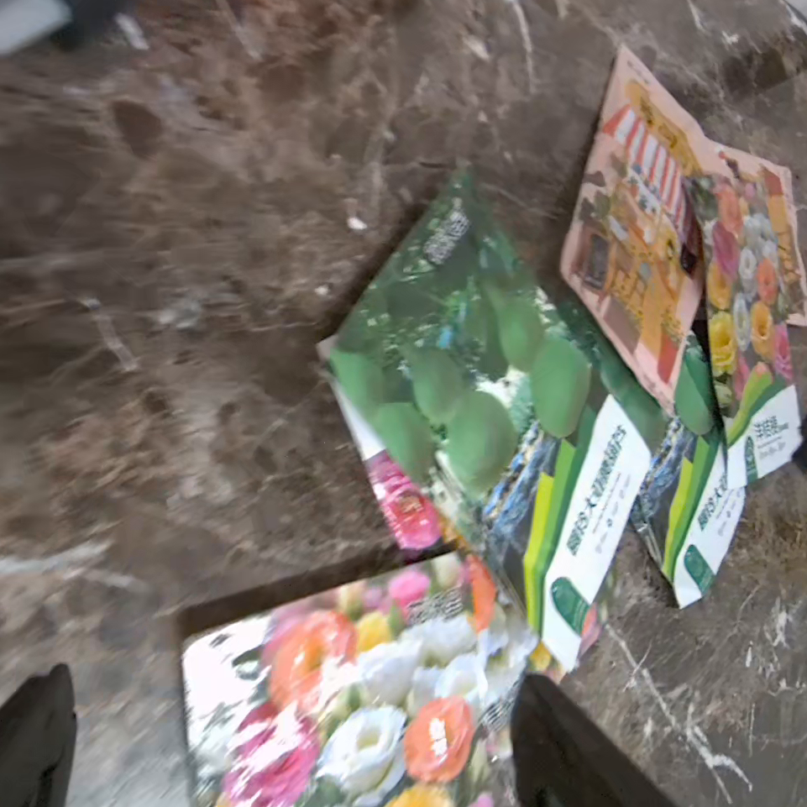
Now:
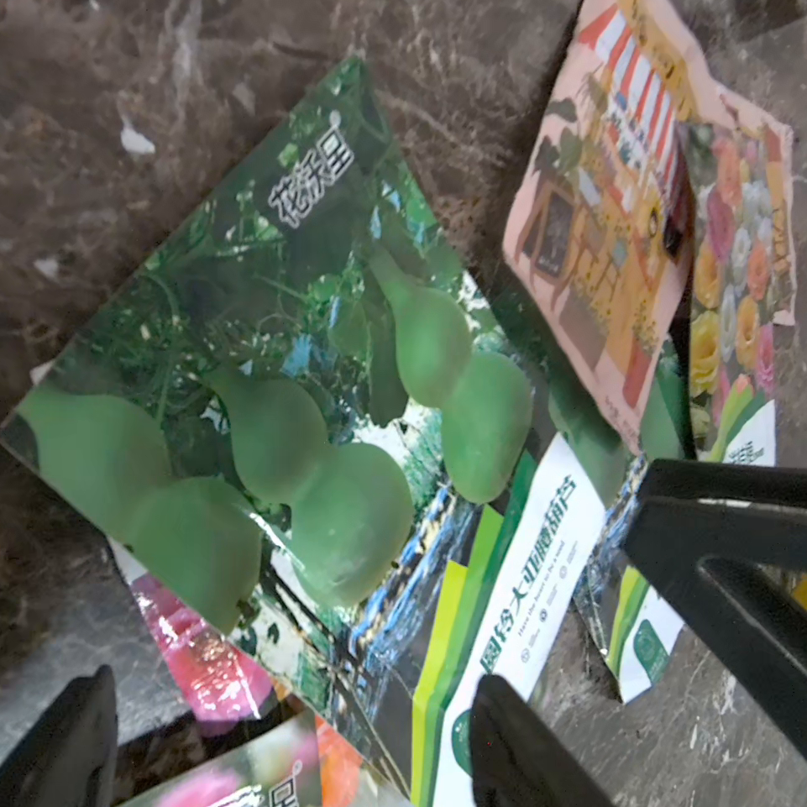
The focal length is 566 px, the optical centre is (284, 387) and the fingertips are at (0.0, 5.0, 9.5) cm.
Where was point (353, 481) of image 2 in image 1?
[479, 413]
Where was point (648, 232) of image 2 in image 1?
[666, 256]
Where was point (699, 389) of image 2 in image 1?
[720, 370]
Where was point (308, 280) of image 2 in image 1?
[447, 293]
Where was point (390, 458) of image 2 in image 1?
[500, 402]
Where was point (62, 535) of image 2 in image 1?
[333, 431]
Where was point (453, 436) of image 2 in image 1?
[538, 390]
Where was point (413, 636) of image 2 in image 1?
[522, 517]
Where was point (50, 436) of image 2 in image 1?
[341, 370]
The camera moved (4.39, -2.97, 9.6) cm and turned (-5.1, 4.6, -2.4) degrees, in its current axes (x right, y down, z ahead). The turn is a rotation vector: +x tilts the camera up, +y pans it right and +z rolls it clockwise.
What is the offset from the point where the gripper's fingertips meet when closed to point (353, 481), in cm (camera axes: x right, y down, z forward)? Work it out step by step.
In image 1: (479, 413)
Lens distortion: small
With the camera's turn undone = (479, 413) rotated by (5.1, -4.6, 2.4) degrees = (429, 370)
Parallax in y = 370 - 481 = -111 px
Pixels from centre = 370 - 387 = -17 px
Depth = (focal length × move down - pixels from centre × move ahead) / parallax = (566 × (-2.97) - (-17) × 9.6) / (-111) = (-1681.02 - (-163.2)) / (-111) = -1517.82 / (-111) = 13.7 cm
Right of the camera ≈ 1.7 cm
Down from the camera ≈ 2.1 cm
From the fingertips = (right, down, depth) - fingertips = (1.7, 2.1, 13.7) - (0.0, 5.0, 9.5) = (1.7, -2.9, 4.2) cm
Would closing now pinch that exact spot? no
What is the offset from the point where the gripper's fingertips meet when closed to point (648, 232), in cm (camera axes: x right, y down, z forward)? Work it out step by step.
In image 1: (666, 256)
Lens distortion: small
With the camera's turn undone = (666, 256) rotated by (5.1, -4.6, 2.4) degrees = (617, 225)
Parallax in x = 617 - 648 = -31 px
Pixels from centre = 617 - 284 = 333 px
Depth = (focal length × move right - pixels from centre × move ahead) / parallax = (566 × 4.39 - 333 × 9.6) / (-31) = (2484.74 - 3196.8) / (-31) = -712.06 / (-31) = 23.0 cm
Right of the camera ≈ 14.9 cm
Down from the camera ≈ -5.9 cm
From the fingertips = (right, down, depth) - fingertips = (14.9, -5.9, 23.0) - (0.0, 5.0, 9.5) = (14.9, -10.9, 13.5) cm
Would closing now pinch that exact spot? no
